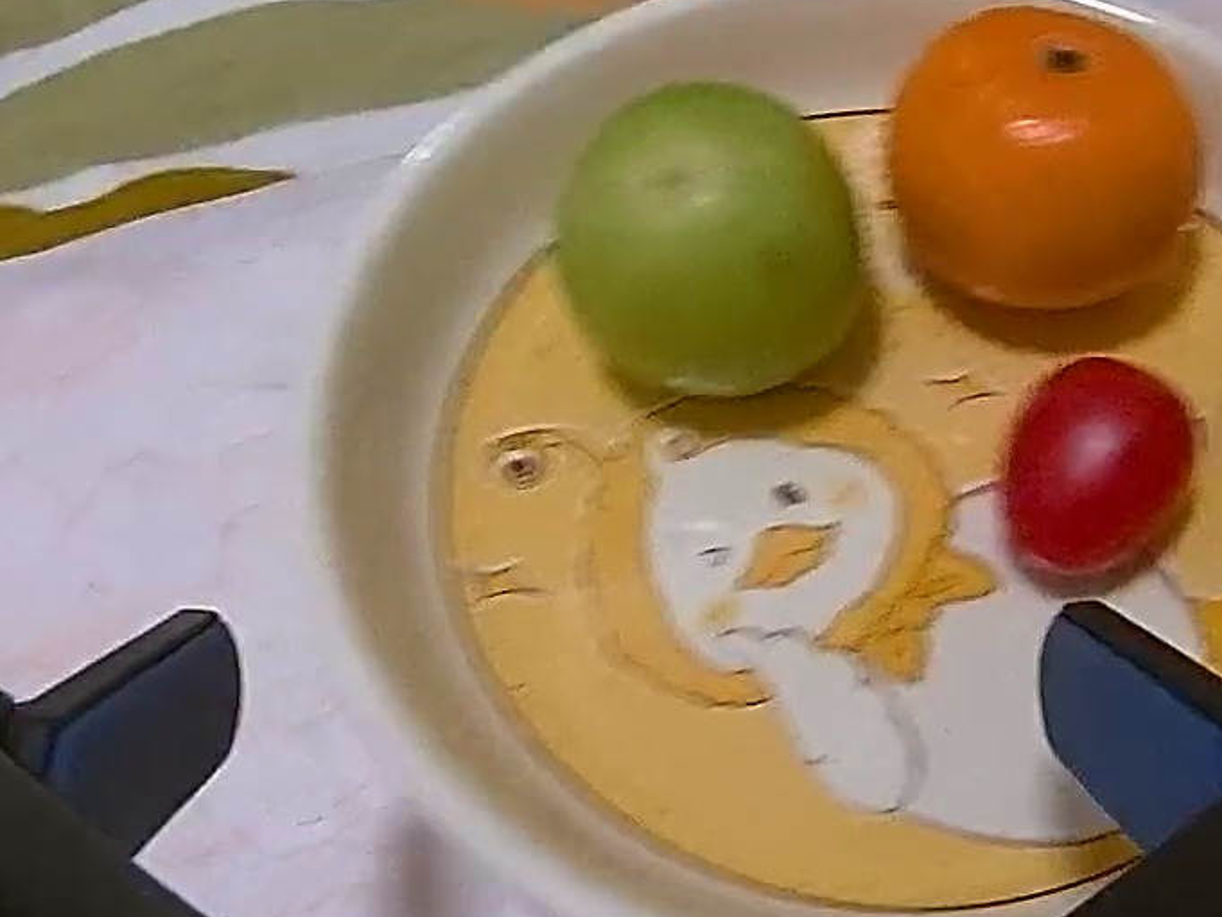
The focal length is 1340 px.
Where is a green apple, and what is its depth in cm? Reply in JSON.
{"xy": [715, 268], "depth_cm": 21.0}
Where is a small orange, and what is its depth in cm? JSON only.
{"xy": [1043, 148], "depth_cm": 21.4}
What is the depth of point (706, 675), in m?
0.204
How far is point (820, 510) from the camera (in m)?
0.220
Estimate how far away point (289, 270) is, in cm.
27.5
